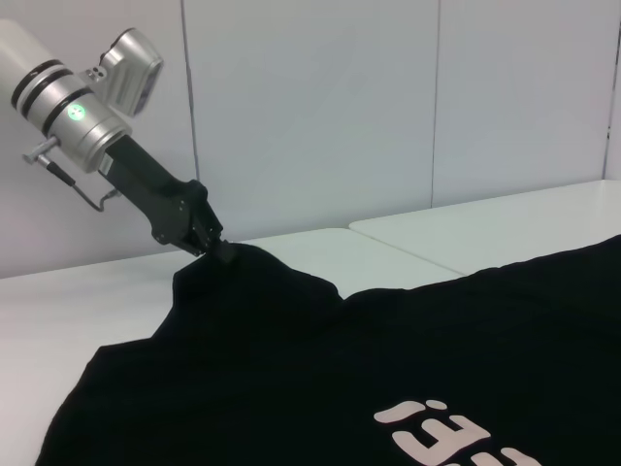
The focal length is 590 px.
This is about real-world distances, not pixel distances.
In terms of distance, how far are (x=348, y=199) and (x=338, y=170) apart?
5.1 cm

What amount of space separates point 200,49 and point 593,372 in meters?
0.57

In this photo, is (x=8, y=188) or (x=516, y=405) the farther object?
(x=8, y=188)

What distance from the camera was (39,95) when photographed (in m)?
0.53

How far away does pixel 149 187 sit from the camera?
0.55 meters

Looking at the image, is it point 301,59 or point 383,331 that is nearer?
point 383,331

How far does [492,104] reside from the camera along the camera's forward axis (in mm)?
973

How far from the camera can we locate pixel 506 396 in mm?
404

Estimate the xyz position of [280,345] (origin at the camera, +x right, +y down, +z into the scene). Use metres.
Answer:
(-0.029, 0.091, 0.480)

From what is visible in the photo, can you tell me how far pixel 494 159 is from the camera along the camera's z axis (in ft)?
3.31

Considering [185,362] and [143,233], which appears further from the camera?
[143,233]

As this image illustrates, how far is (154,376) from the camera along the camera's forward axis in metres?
0.43

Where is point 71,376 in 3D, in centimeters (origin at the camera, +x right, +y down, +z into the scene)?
(-18.8, 10.9, 45.4)

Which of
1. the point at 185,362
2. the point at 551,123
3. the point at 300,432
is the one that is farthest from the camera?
the point at 551,123

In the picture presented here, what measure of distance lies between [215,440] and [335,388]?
0.301 ft

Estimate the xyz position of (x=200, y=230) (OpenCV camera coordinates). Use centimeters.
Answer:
(-11.1, -0.3, 56.0)

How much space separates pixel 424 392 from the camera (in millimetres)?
409

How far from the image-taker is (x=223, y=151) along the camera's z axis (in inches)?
31.13

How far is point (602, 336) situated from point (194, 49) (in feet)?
1.83

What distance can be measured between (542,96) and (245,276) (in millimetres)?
711

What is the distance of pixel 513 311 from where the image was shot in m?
0.54

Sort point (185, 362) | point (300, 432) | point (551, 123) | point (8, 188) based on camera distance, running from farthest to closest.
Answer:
point (551, 123), point (8, 188), point (185, 362), point (300, 432)

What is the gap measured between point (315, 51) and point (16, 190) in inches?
16.47
